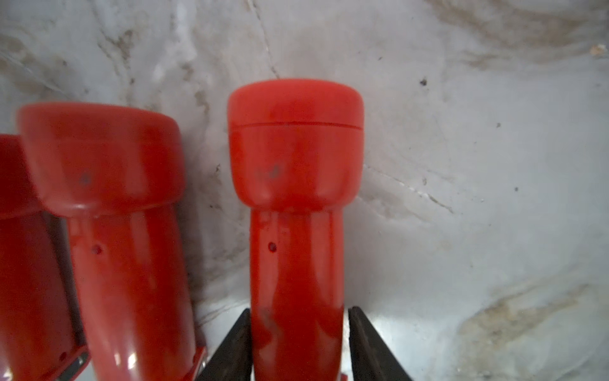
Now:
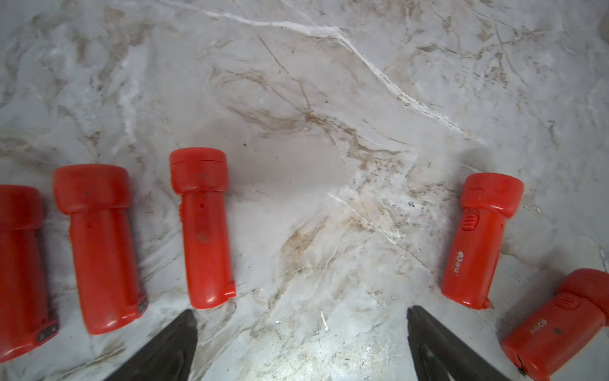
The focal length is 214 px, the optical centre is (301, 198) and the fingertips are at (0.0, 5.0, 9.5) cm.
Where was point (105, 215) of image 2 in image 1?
[128, 226]
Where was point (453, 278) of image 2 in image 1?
out of view
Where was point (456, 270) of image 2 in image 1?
out of view
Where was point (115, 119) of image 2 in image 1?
[159, 4]
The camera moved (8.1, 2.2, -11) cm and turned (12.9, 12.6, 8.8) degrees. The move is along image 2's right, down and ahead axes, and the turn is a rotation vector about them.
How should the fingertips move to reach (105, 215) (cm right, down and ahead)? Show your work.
Same point in image 1: (128, 226)
Lens distortion: small
Corrected for the turn = (128, 226) rotated by (-12.9, -12.6, -8.8) degrees = (23, 333)
Shift in y = 333 − 215 = 118 px
Pixels from centre = 333 − 198 = 135 px
Depth = (focal length × move down − pixels from centre × move ahead) ÷ shift = (214 × 2.2 − 135 × (-11)) ÷ 118 = (470.8 − (-1485)) ÷ 118 = 1955.8 ÷ 118 = 16.6 cm
Right of the camera = (x − centre x) × depth ÷ focal length = (105 − 301) × 16.6 ÷ 214 = -15.2 cm
Down from the camera = (y − centre y) × depth ÷ focal length = (215 − 198) × 16.6 ÷ 214 = 1.3 cm
From the fingertips = (right, down, depth) − fingertips = (-15.2, 1.3, 16.6) − (0.0, 5.0, 9.5) = (-15.2, -3.7, 7.1) cm
Between the fingers? no
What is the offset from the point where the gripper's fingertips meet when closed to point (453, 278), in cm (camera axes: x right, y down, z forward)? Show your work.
Same point in image 1: out of view, so can't triangulate
Estimated depth ≈ 20.6 cm
Right of the camera ≈ 14.7 cm
Down from the camera ≈ 7.3 cm
From the fingertips = (right, down, depth) − fingertips = (14.7, 7.3, 20.6) − (0.0, 5.0, 9.5) = (14.7, 2.3, 11.1) cm
Between the fingers? no
